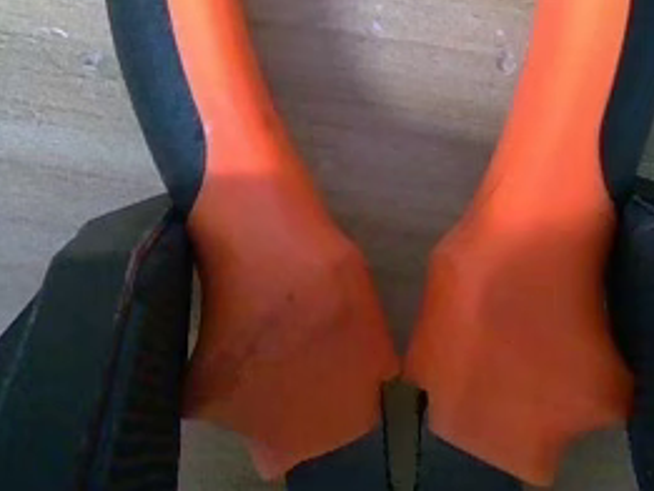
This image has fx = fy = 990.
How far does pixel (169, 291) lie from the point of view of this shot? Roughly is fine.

Roughly 9 cm from the viewpoint.

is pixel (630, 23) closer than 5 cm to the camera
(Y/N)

N

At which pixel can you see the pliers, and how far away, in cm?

(269, 241), 9 cm

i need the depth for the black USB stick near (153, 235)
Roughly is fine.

There isn't a black USB stick in this view.

